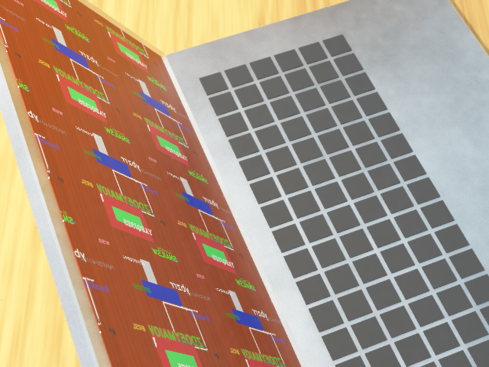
In this photo, of the spot at <144, 279> and the laptop at <258, 185>, the more distant one is the laptop at <258, 185>.
In the depth comparison of the spot at <103, 173> and the spot at <325, 284>, the closer one is the spot at <103, 173>.
The spot at <270, 133> has a depth from the camera of 61.0 cm.
The spot at <189, 82> is farther from the camera than the spot at <399, 275> by 8.3 cm.
The distance of the spot at <399, 275> from the spot at <37, 21> is about 26.0 cm.
The 3D distance between the spot at <189, 82> and the laptop at <258, 185> comes to 9.9 cm.
Measured from the camera, the spot at <37, 21> is 49.3 cm away.
As the crow flies, the spot at <144, 279> to the spot at <325, 284> is 16.3 cm.
